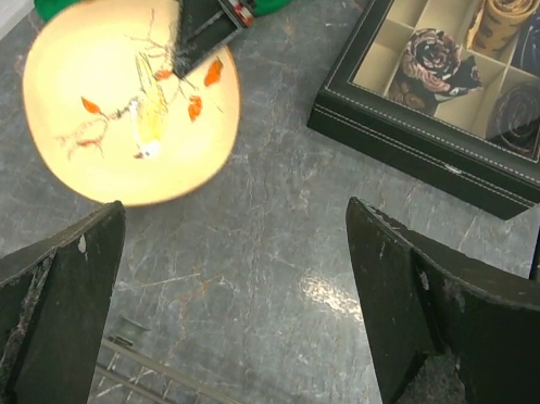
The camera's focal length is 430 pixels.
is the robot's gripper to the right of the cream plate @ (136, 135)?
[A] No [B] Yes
B
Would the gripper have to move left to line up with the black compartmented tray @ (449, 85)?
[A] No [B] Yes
A
